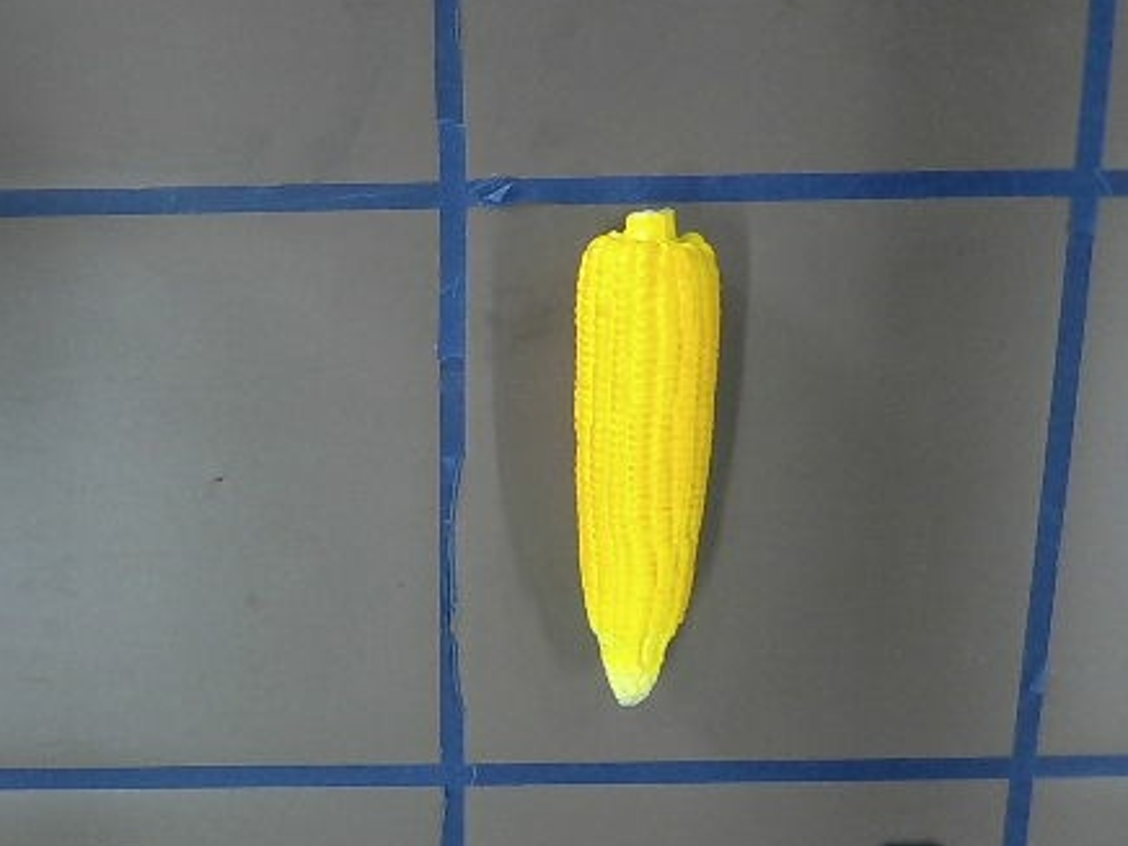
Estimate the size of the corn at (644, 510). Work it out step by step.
True span ~ 18.5 cm
Endpoints: (640, 702), (651, 211)
Apparent span = sqrt((651 - 640)**2 + (702 - 211)**2) = 491 px
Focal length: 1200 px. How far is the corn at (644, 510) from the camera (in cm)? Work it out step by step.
Distance from the camera = focal length * true span / apparent span = 1200 * 18.5 / 491 = 45.2 cm
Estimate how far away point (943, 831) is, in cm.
50.4
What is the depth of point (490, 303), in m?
0.456
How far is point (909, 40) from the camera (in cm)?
43.3
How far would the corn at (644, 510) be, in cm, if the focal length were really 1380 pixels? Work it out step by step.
Distance from the camera = focal length * true span / apparent span = 1380 * 18.5 / 491 = 52.0 cm
